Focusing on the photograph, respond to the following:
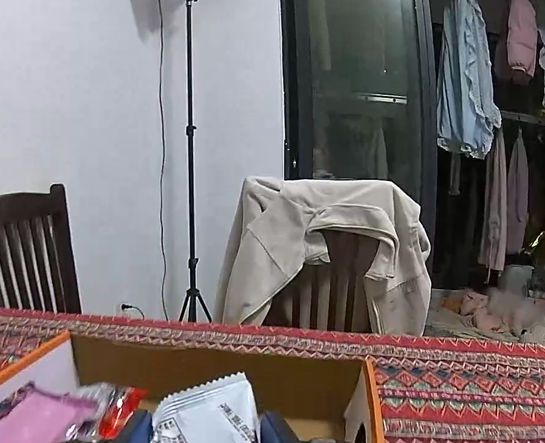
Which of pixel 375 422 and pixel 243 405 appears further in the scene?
pixel 375 422

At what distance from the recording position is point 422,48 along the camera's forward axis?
1927mm

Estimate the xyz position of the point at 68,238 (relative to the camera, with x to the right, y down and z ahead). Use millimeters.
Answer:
(-586, 34, 1218)

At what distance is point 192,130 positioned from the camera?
1.853 m

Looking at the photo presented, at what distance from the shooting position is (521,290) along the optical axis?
3331 millimetres

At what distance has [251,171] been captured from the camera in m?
1.947

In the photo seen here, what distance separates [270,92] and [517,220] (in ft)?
6.726

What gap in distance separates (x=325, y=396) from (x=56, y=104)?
118.4cm

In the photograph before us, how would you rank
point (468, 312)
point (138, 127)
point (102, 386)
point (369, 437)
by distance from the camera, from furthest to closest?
1. point (468, 312)
2. point (138, 127)
3. point (102, 386)
4. point (369, 437)

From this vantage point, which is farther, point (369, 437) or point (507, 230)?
point (507, 230)

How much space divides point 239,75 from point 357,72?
56.2 centimetres

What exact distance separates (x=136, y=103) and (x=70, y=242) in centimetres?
72.9

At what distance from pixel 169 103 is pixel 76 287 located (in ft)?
3.064

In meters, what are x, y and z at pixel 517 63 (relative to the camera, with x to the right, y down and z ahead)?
(1.430, -0.977, 2.242)

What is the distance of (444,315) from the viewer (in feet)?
10.228

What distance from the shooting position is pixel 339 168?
2107 millimetres

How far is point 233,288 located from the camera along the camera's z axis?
3.986ft

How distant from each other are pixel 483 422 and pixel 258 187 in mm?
911

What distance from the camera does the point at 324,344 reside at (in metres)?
0.636

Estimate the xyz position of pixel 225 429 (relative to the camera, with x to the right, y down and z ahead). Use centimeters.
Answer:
(-1.3, 6.1, 12.2)

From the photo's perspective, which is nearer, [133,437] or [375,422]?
[133,437]

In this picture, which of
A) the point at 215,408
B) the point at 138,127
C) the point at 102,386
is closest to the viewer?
the point at 215,408

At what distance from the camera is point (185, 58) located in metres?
1.847
